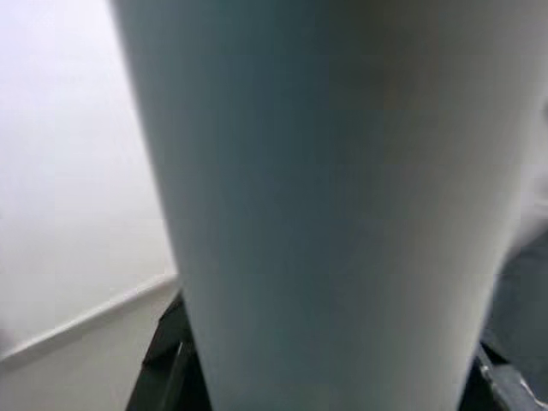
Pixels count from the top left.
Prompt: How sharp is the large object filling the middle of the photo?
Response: It looks blurry, with soft edges and no fine detail.

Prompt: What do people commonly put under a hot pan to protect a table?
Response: a trivet

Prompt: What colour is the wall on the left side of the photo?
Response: white

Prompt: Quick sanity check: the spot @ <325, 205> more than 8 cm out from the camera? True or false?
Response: False

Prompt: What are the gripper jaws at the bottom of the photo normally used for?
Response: gripping and holding objects

